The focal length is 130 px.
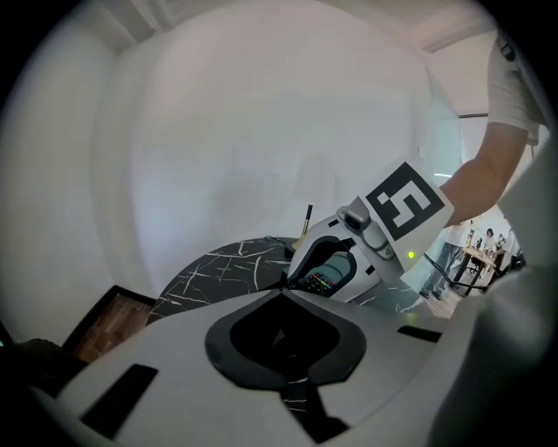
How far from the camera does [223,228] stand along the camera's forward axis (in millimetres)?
608

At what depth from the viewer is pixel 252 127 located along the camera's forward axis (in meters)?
0.496

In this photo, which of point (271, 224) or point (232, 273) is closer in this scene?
point (232, 273)

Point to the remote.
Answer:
(325, 280)

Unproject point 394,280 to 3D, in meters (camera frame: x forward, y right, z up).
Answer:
(0.100, 0.115, -0.058)

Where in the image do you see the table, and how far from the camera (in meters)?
(218,267), 0.379 meters

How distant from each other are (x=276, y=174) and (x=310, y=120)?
310mm

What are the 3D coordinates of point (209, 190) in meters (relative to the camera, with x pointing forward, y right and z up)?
(0.551, -0.320, 0.148)

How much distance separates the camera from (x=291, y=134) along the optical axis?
52.6cm

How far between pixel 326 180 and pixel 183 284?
55.1 centimetres

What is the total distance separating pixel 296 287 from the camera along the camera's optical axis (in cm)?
17.2

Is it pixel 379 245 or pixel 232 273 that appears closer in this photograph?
pixel 379 245

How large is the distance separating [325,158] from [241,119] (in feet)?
1.325

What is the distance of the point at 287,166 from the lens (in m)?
0.569

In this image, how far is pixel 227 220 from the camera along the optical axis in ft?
1.971

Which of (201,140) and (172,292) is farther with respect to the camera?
(201,140)

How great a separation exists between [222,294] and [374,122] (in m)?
1.039

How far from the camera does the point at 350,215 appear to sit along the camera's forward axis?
12.3cm

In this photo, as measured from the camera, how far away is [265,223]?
0.631 meters
